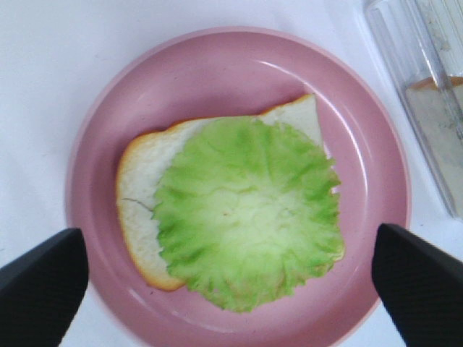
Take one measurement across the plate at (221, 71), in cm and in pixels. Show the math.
Physical size ≈ 20.7 cm
Edges: (66, 187), (409, 187)
Size in the image = 409 − 66 = 343 px
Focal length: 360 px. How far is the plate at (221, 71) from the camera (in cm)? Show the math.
Distance = focal length × physical size ÷ size in the image = 360 × 20.7 ÷ 343 = 21.7 cm
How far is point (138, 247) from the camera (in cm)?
20.6
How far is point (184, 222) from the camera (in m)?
0.204
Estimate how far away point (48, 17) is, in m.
0.213
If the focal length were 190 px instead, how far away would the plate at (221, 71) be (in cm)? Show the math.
Distance = focal length × physical size ÷ size in the image = 190 × 20.7 ÷ 343 = 11.5 cm
